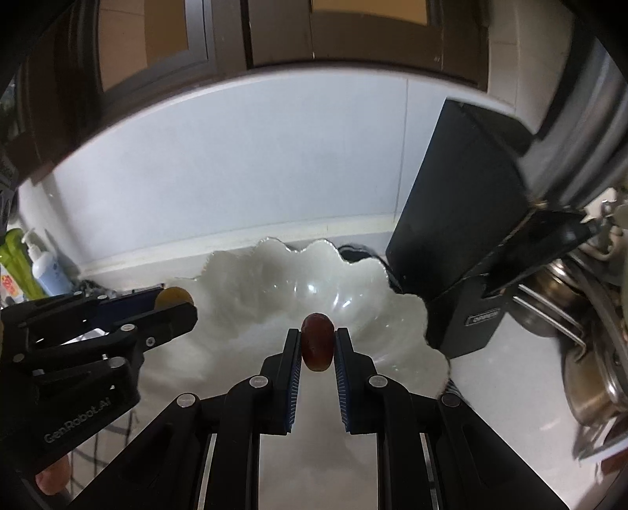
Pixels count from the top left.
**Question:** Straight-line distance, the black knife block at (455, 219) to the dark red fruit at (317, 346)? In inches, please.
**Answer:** 5.0 inches

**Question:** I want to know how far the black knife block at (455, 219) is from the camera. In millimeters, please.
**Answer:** 150 millimeters

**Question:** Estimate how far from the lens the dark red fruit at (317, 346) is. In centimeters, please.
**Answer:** 11.8 centimeters

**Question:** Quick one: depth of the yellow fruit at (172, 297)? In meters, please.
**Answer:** 0.125 meters

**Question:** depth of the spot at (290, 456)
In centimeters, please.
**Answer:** 16.2 centimeters

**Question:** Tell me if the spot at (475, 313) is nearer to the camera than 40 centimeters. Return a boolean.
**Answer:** true

